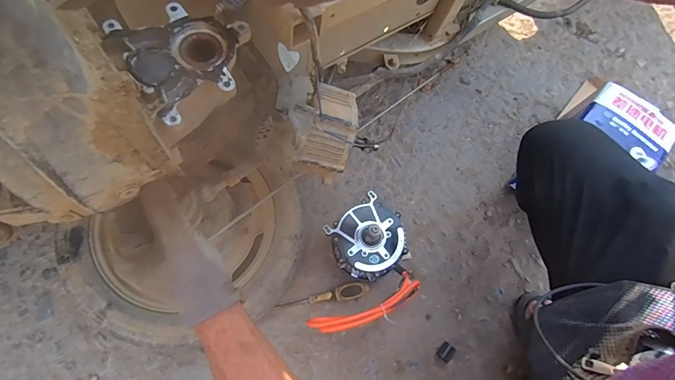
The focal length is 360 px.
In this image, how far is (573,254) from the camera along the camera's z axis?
1.585 feet

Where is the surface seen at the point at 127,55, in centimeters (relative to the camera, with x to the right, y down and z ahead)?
(-17.8, -11.4, 30.4)

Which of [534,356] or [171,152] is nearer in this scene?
[171,152]

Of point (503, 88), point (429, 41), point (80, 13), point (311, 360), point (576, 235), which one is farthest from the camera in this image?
point (503, 88)

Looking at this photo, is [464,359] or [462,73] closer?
[464,359]

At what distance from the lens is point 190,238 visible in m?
0.310

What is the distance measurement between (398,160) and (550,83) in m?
0.465

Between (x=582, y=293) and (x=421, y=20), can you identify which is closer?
(x=582, y=293)

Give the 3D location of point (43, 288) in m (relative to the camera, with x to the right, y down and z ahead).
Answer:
(-0.575, 0.192, 0.703)

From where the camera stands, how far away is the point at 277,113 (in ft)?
1.536

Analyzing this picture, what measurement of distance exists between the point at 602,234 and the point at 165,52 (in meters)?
0.540

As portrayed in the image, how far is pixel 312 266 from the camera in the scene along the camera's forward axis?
734mm

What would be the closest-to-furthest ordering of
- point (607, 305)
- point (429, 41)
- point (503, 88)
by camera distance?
point (607, 305), point (429, 41), point (503, 88)

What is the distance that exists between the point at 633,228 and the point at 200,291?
50.4cm

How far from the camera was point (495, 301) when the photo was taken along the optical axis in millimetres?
732

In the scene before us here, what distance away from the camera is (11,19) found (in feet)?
0.590

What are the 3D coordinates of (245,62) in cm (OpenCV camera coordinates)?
(-17.1, -23.7, 66.8)

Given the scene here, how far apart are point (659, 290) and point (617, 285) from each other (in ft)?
0.123

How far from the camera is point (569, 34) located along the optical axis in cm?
96.7

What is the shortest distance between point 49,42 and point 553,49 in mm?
1097

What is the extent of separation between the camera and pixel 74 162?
24.8cm

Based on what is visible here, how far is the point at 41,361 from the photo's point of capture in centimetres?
66.0

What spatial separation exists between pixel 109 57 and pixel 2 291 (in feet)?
2.220
